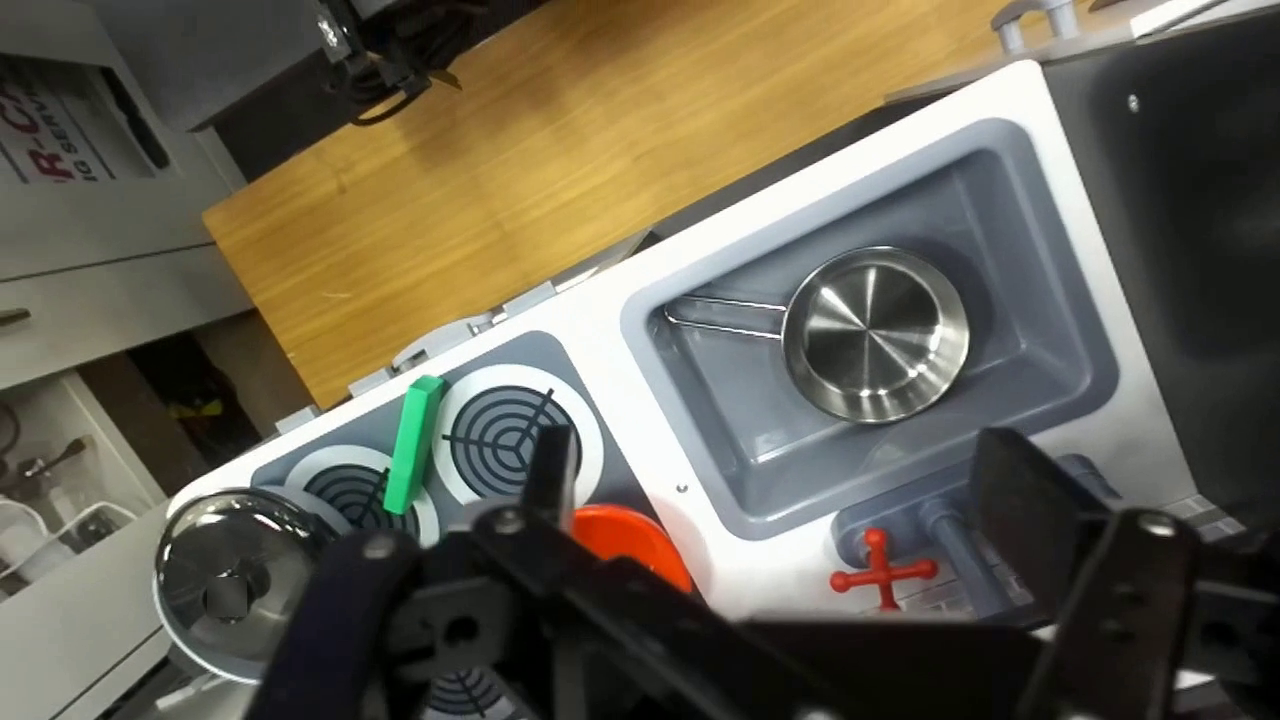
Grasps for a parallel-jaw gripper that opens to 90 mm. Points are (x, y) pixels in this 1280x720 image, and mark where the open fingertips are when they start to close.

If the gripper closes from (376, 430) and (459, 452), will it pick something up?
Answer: Yes

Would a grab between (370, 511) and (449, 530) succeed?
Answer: No

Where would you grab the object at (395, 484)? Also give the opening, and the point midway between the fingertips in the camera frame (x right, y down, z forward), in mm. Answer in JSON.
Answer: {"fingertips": [[391, 431], [445, 446]], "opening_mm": 37, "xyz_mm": [-147, 50, 486]}

